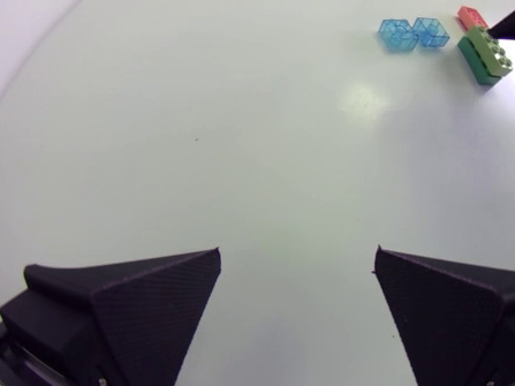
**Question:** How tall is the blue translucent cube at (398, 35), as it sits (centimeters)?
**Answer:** about 1.9 centimeters

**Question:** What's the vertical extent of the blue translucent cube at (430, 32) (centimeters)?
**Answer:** about 2.3 centimeters

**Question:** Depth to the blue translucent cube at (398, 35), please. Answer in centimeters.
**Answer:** about 22.1 centimeters

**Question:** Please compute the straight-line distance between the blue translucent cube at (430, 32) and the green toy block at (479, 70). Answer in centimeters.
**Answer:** about 7.5 centimeters

